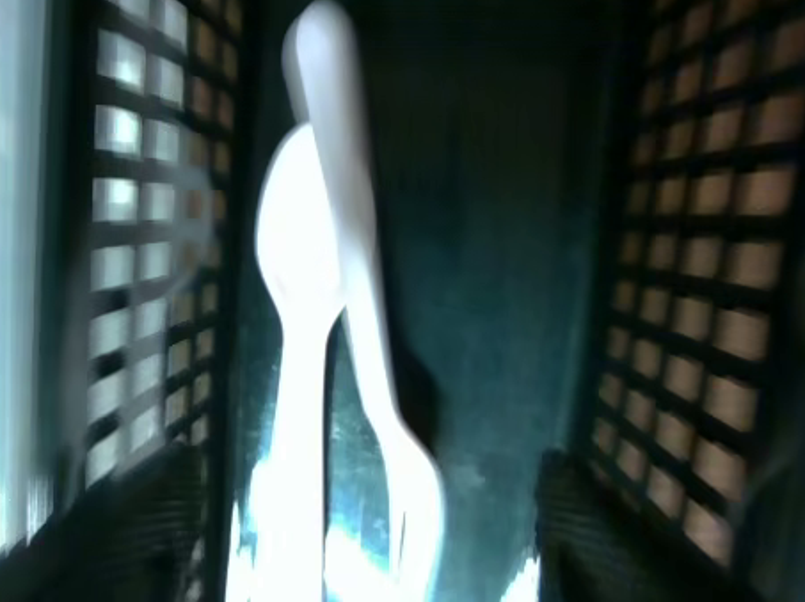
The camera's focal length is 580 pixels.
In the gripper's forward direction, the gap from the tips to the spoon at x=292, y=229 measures 7.9 centimeters.
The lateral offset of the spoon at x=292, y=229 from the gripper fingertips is 2.1 centimeters left.
